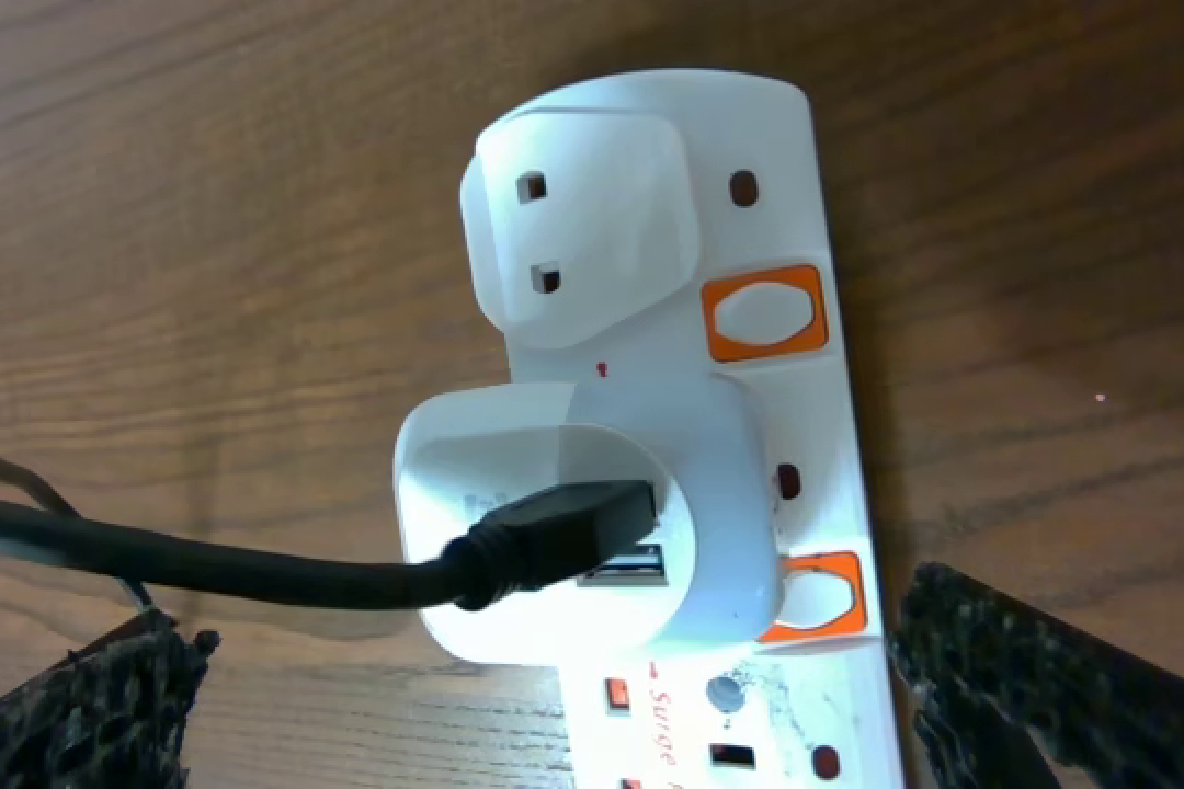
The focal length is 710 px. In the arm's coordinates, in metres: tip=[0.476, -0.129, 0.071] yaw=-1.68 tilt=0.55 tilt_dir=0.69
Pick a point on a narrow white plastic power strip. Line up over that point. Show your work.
Narrow white plastic power strip: at (764, 713)
Spot straight below the gripper: (568, 601)
Error right in the image: about 0.027 m
Error up in the image: about -0.030 m
Image right, in the arm's axes = (cos(yaw), sin(yaw)) = (cos(-1.68), sin(-1.68)) = (-0.109, -0.994)
Image up, in the arm's axes = (-sin(yaw), cos(yaw)) = (0.994, -0.109)
Move = error right * image right + error up * image up = 0.027 * (-0.109, -0.994) + (-0.030) * (0.994, -0.109) = (-0.033, -0.024) m
Goal = tip + move = (0.476, -0.129) + (-0.033, -0.024) = (0.443, -0.153) m
Distance to move = sqrt((-0.033)^2 + (-0.024)^2) = 0.041 m
Lined up before the move (within 0.02 m)? 0.041 >= 0.02, so no
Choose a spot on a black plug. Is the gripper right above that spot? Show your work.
Black plug: at (562, 529)
Spot straight below the gripper: (568, 601)
Error right in the image: about 0.009 m
Error up in the image: about 0.018 m
Image right, in the arm's axes = (cos(yaw), sin(yaw)) = (cos(-1.68), sin(-1.68)) = (-0.109, -0.994)
Image up, in the arm's axes = (-sin(yaw), cos(yaw)) = (0.994, -0.109)
Move = error right * image right + error up * image up = 0.009 * (-0.109, -0.994) + 0.018 * (0.994, -0.109) = (0.017, -0.011) m
Goal = tip + move = (0.476, -0.129) + (0.017, -0.011) = (0.493, -0.140) m
Distance to move = sqrt(0.017^2 + (-0.011)^2) = 0.02025 m
Lined up (within 0.02 m)? 0.02025 >= 0.02, so no
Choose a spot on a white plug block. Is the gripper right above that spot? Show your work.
White plug block: at (593, 231)
Spot straight below the gripper: (568, 601)
Error right in the image: about -0.006 m, after correcting for the viewing angle (in raw pixels, the point is right of the landing spot)
Error up in the image: about 0.064 m
Image right, in the arm's axes = (cos(yaw), sin(yaw)) = (cos(-1.68), sin(-1.68)) = (-0.109, -0.994)
Image up, in the arm's axes = (-sin(yaw), cos(yaw)) = (0.994, -0.109)
Move = error right * image right + error up * image up = -0.006 * (-0.109, -0.994) + 0.064 * (0.994, -0.109) = (0.064, -0.001) m
Goal = tip + move = (0.476, -0.129) + (0.064, -0.001) = (0.540, -0.130) m
Distance to move = sqrt(0.064^2 + (-0.001)^2) = 0.064 m
Lined up (within 0.02 m)? 0.064 >= 0.02, so no
